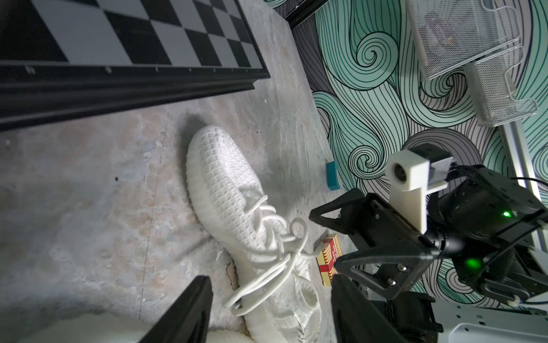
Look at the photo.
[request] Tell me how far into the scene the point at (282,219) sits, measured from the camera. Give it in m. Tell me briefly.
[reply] 0.210 metres or so.
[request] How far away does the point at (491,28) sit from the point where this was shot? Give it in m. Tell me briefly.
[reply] About 0.424 metres from the camera.
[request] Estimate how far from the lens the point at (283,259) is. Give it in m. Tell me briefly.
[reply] 0.182 metres from the camera.
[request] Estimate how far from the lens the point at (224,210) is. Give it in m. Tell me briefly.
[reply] The point at (224,210) sits about 0.185 metres away.
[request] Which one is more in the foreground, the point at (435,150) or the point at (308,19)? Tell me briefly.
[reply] Pretty sure it's the point at (435,150).
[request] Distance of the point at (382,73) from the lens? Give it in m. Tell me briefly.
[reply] The point at (382,73) sits about 0.602 metres away.
